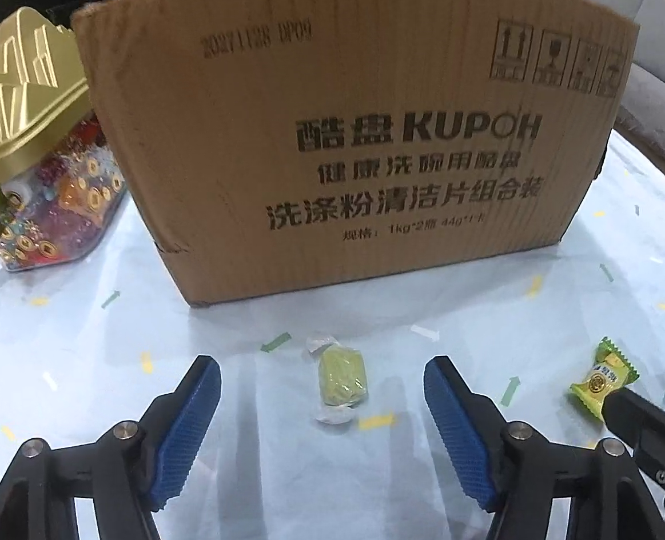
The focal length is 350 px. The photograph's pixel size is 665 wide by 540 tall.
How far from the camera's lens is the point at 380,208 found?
5.84 inches

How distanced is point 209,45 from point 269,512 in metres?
0.165

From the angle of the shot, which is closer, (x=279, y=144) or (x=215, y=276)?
(x=279, y=144)

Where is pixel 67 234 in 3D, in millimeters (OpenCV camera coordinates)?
(-190, -25, 199)

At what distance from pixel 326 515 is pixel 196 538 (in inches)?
2.14

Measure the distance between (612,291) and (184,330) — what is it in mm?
255

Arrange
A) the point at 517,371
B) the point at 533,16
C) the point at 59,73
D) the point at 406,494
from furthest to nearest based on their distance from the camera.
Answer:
1. the point at 59,73
2. the point at 517,371
3. the point at 406,494
4. the point at 533,16

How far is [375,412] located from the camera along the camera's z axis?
5.52 inches

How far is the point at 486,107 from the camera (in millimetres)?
116

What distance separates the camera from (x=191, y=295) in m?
0.168

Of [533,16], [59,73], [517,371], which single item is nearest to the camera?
[533,16]

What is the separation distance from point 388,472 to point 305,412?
44mm

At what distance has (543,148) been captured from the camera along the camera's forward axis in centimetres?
13.5

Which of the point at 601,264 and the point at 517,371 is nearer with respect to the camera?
the point at 517,371

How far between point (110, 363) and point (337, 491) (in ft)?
0.435

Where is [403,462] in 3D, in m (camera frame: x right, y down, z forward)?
(0.029, 0.077, 0.125)

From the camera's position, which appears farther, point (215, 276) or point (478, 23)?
point (215, 276)

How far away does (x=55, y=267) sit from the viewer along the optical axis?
20.6cm

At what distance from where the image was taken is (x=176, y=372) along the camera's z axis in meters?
0.154

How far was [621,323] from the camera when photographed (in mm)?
156

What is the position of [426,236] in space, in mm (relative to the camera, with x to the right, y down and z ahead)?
(46, -16, 168)

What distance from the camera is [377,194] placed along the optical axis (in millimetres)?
142

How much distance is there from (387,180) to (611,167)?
0.303 m
